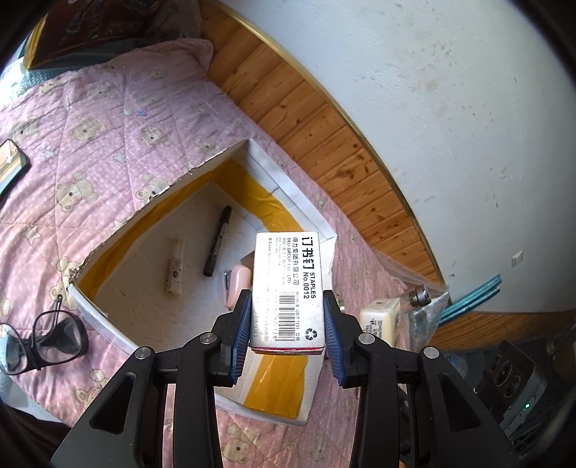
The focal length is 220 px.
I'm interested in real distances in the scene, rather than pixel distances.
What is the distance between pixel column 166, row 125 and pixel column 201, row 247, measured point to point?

26.5cm.

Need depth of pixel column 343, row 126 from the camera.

59.7cm.

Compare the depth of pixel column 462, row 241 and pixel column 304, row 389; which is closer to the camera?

Pixel column 304, row 389.

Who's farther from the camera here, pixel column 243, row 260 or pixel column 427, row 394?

Pixel column 243, row 260.

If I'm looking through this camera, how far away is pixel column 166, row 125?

35.2cm.

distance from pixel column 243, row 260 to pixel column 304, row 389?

21.5cm.

